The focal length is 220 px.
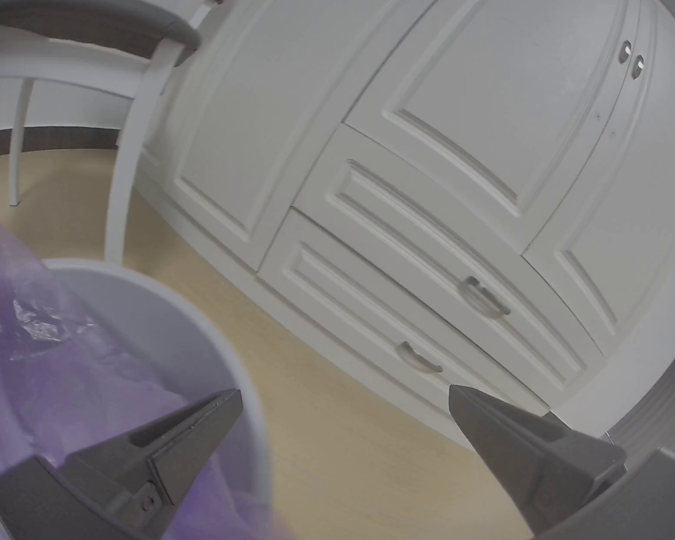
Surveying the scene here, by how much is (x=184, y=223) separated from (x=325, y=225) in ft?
1.388

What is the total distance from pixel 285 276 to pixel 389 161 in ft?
1.007

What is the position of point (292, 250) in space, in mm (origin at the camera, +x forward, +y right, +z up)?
(459, -93, 40)

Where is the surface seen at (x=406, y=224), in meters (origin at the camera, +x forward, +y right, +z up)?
(0.378, 0.119, 0.080)

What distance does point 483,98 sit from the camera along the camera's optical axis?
0.934 feet

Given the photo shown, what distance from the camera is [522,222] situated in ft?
1.047

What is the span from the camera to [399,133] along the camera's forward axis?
1.125 feet

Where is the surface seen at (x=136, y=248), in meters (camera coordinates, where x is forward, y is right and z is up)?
(0.434, -0.487, 0.057)

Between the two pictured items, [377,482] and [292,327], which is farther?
[292,327]

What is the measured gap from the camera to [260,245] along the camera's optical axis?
1.569 ft

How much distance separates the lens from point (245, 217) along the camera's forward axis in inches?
18.57

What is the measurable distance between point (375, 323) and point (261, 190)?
36.1cm

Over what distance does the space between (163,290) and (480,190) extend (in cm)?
44.1

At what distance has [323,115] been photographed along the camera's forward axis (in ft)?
1.206

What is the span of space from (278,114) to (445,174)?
337 millimetres

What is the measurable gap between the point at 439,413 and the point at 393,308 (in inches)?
12.46

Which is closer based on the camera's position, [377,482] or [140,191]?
[377,482]

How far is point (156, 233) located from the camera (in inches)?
20.24

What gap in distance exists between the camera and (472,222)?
34.4 centimetres

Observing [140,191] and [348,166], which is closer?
[348,166]

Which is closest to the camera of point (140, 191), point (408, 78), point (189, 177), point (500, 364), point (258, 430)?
point (258, 430)

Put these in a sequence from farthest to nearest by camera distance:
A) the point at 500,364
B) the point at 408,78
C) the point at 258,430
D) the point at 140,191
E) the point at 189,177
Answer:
1. the point at 140,191
2. the point at 189,177
3. the point at 500,364
4. the point at 408,78
5. the point at 258,430

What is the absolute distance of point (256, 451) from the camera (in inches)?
4.02
